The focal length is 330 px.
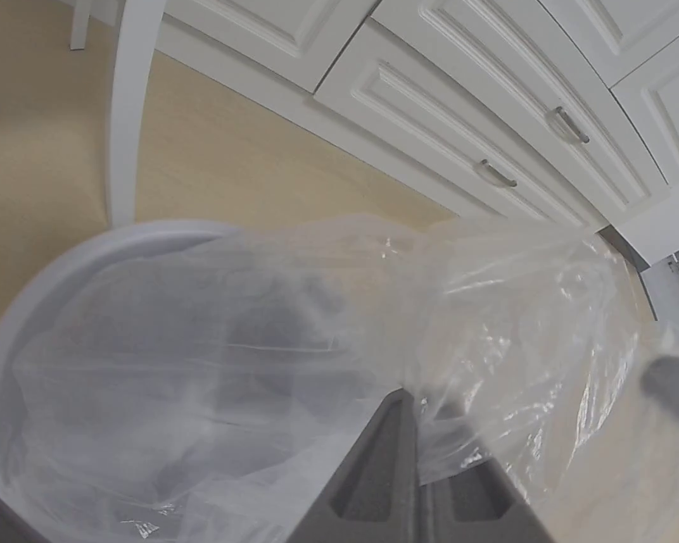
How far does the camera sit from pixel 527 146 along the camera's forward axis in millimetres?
534

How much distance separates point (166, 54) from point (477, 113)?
22.97 inches

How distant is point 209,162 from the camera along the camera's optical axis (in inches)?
19.07

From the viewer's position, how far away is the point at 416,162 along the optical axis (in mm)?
638

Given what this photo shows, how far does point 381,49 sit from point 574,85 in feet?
1.089

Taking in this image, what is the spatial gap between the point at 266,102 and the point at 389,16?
11.14 inches

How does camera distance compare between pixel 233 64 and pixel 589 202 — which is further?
pixel 589 202

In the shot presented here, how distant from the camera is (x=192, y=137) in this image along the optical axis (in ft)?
1.588

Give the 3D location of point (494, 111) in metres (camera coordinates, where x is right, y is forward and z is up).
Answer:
(0.261, 0.479, 0.277)

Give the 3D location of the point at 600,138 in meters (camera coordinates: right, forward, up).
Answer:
(0.494, 0.465, 0.249)

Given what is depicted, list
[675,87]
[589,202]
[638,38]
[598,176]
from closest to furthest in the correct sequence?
[638,38] → [675,87] → [598,176] → [589,202]

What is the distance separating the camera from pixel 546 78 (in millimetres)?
402

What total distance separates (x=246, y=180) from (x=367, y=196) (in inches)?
9.28

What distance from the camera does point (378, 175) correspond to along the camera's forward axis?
67.2 cm

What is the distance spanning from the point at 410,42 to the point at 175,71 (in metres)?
0.415

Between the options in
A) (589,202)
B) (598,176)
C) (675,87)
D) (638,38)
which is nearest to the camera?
(638,38)

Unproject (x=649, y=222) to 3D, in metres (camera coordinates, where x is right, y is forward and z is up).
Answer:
(1.718, 1.304, 0.228)

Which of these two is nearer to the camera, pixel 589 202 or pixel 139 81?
pixel 139 81

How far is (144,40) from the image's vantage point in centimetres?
16.9

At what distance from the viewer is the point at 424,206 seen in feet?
2.331

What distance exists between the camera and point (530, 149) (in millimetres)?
538

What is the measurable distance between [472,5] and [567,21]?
15.4 cm
